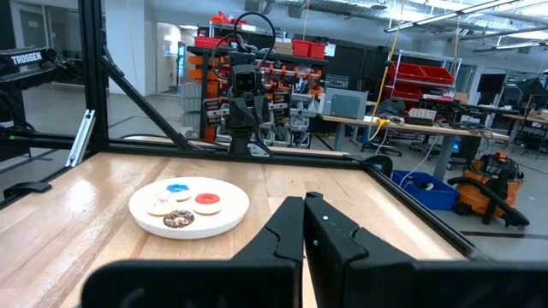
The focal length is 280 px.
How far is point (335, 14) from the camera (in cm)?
444.7
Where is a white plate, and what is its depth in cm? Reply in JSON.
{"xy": [210, 225], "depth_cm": 40.7}
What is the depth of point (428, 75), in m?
3.753
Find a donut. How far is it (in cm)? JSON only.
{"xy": [177, 219], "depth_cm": 41.3}
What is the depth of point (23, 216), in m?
0.397
